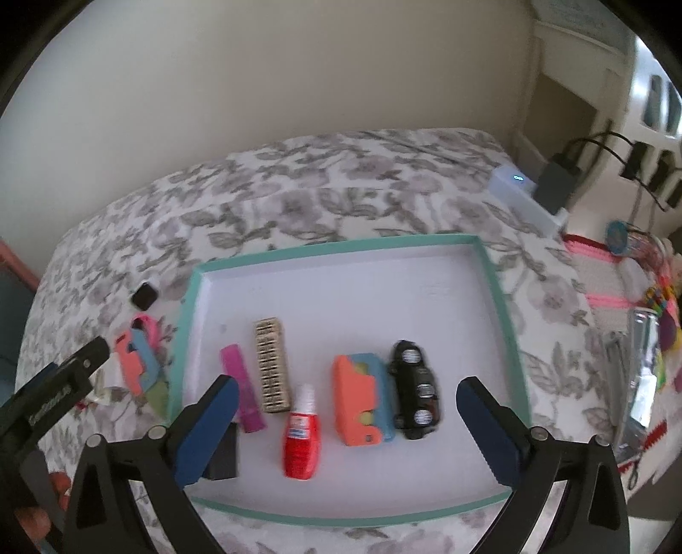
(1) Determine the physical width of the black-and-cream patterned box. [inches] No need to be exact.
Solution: 1
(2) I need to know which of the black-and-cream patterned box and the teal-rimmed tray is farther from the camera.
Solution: teal-rimmed tray
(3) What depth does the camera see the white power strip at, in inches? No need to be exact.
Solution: 10
